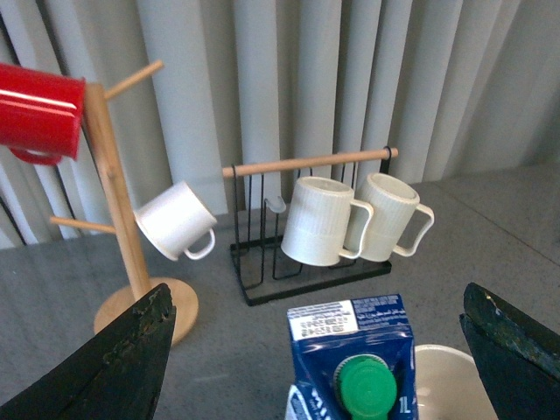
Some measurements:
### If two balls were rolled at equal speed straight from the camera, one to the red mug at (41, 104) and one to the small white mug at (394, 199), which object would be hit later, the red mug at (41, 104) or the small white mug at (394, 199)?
the small white mug

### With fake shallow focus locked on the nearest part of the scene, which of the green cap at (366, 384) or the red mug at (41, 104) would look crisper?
the green cap

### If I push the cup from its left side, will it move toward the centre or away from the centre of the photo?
toward the centre

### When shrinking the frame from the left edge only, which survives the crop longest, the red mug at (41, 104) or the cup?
the cup

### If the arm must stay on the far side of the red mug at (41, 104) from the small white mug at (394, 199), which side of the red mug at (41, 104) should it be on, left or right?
left

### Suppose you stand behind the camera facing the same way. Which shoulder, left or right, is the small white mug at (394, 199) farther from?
left

